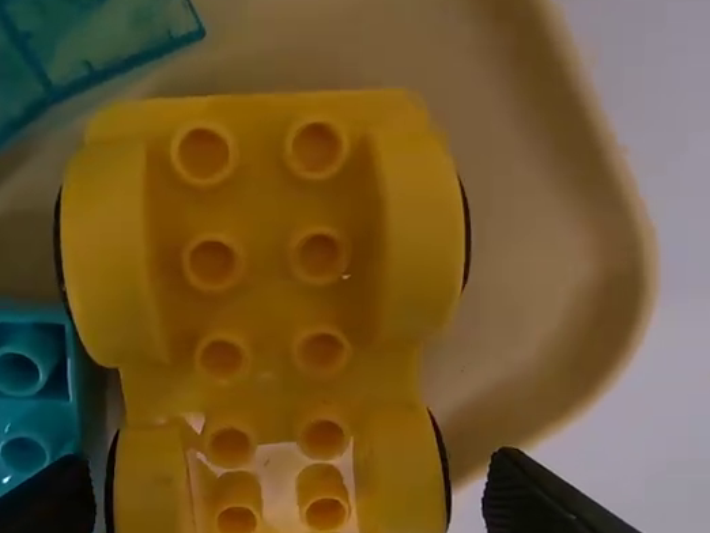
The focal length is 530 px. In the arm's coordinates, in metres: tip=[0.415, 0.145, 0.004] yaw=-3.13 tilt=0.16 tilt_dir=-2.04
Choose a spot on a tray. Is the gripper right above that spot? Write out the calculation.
Tray: at (631, 249)
Where the gripper would land: (289, 481)
Offset right in the image: about 0.067 m
Offset up in the image: about 0.038 m
Image right, in the arm's axes = (cos(yaw), sin(yaw)) = (cos(-3.13), sin(-3.13)) = (-1.000, -0.012)
Image up, in the arm's axes = (-sin(yaw), cos(yaw)) = (0.012, -1.000)
Move = offset right * image right + offset up * image up = 0.067 * (-1.000, -0.012) + 0.038 * (0.012, -1.000) = (-0.067, -0.039) m
Goal = tip + move = (0.415, 0.145) + (-0.067, -0.039) = (0.348, 0.106) m
Length of the move = sqrt((-0.067)^2 + (-0.039)^2) = 0.078 m
Lined up (within 0.02 m)? 0.078 >= 0.02, so no
